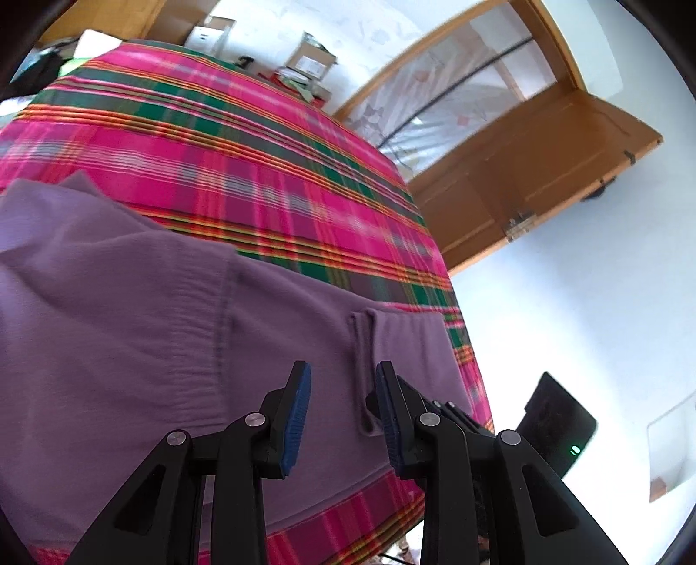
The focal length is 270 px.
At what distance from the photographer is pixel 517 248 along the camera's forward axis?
4.000 feet

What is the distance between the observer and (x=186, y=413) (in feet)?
0.35

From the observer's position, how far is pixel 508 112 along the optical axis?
1.28m

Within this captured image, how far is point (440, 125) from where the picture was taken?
1500mm

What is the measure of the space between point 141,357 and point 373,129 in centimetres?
188.2

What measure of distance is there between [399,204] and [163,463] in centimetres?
56.0

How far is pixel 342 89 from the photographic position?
1.09 m

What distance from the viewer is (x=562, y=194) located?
82.3cm

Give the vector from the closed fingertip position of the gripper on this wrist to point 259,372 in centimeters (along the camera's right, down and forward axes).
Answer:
(-5.7, 1.3, 3.3)

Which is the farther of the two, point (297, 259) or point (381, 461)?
point (297, 259)

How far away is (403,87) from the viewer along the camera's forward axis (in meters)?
1.27

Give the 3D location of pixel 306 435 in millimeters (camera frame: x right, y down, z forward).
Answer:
(-28, 94, 166)

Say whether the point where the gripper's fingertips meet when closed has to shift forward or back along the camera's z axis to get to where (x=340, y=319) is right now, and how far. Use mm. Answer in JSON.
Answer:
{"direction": "forward", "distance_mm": 95}

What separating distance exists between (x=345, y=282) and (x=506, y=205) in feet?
3.88

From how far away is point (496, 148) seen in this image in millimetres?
1270

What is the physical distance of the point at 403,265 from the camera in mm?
402

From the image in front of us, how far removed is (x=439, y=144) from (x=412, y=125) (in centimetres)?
25.4

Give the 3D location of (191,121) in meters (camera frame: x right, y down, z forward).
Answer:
(-0.181, -0.206, 0.222)

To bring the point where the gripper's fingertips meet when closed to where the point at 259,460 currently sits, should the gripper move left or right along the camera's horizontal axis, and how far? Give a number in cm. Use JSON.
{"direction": "left", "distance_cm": 2.6}

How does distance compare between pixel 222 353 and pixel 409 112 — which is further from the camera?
pixel 409 112

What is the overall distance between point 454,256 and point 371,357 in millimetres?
1160

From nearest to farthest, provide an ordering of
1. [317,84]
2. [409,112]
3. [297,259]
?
1. [297,259]
2. [317,84]
3. [409,112]

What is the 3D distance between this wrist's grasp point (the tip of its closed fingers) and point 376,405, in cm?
9.0

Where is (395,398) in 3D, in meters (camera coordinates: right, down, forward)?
(0.018, 0.037, 0.093)

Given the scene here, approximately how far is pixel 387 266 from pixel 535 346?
3.764 feet

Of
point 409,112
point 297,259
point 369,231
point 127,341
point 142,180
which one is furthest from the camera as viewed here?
point 409,112

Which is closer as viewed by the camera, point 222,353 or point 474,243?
point 222,353
